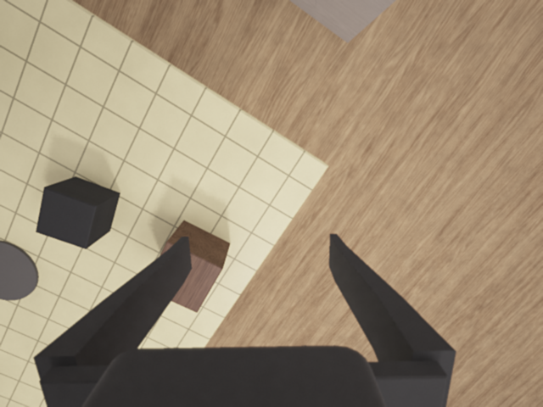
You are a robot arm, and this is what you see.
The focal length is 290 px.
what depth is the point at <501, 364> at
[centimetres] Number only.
131.6

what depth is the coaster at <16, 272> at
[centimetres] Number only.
37.3

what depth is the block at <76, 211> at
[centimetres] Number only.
29.8

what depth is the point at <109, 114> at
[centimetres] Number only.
32.0

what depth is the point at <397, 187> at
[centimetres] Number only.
106.8

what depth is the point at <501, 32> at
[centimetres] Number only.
92.1

